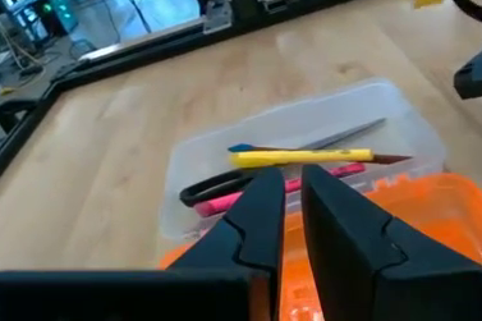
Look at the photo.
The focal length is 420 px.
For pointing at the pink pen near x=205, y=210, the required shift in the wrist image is down.
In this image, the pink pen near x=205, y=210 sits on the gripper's left.
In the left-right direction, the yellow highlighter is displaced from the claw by one centimetre to the left.
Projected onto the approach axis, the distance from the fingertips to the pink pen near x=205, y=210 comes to eighteen centimetres.
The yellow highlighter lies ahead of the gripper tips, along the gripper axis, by twenty-five centimetres.
